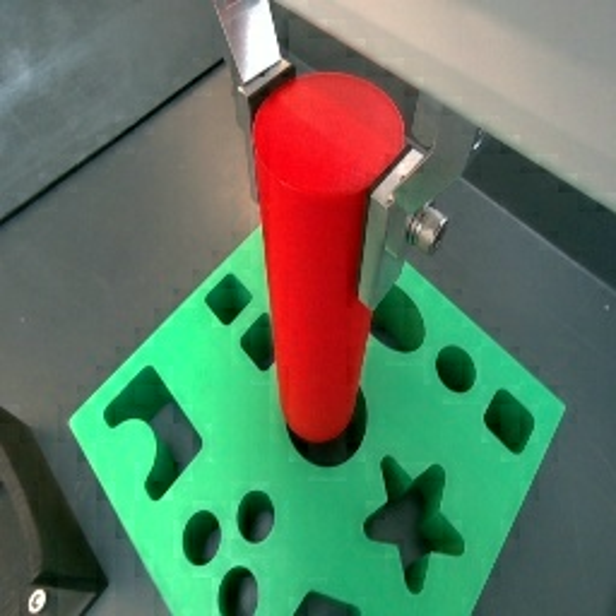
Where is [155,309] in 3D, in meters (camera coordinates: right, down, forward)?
(-0.130, 0.001, 0.333)

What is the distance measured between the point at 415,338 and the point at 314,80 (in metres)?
0.19

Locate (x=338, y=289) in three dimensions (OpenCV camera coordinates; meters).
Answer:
(0.013, -0.005, 0.136)

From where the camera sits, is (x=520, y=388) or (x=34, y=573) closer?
(x=34, y=573)

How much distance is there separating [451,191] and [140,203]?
321mm

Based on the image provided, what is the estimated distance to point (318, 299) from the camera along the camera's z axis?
0.14 metres

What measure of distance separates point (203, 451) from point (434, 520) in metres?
0.14

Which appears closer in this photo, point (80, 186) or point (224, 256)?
point (224, 256)

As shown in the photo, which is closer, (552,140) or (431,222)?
(552,140)

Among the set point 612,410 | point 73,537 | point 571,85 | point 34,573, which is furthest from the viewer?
point 612,410

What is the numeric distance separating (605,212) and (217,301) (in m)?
0.33

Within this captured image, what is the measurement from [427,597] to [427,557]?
0.053 ft

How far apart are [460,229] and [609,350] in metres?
0.14

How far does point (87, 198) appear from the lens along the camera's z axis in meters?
0.39

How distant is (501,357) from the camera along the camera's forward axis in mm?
255

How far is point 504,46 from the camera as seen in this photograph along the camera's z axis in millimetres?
65

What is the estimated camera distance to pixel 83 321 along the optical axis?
32.9 cm

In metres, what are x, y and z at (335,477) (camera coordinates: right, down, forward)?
(0.021, 0.076, 0.225)

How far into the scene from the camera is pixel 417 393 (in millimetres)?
246

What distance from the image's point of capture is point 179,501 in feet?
0.72

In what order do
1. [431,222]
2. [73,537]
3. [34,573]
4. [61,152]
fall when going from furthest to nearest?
[61,152] → [73,537] → [34,573] → [431,222]

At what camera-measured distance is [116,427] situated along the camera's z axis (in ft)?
0.82

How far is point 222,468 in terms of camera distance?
22.7 cm
